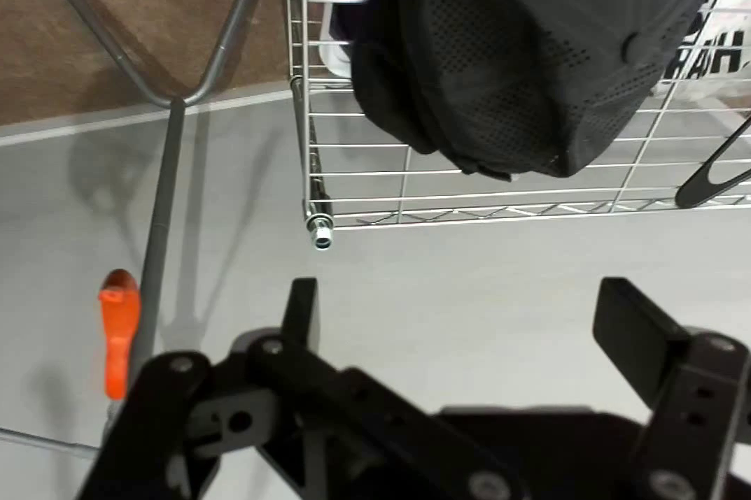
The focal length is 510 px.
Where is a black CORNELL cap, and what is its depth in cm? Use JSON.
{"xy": [503, 81], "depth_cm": 30.3}
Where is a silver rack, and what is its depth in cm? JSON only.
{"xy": [378, 186], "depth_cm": 106.6}
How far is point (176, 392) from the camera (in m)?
0.098
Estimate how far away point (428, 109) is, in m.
0.353
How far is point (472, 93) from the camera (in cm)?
31.1
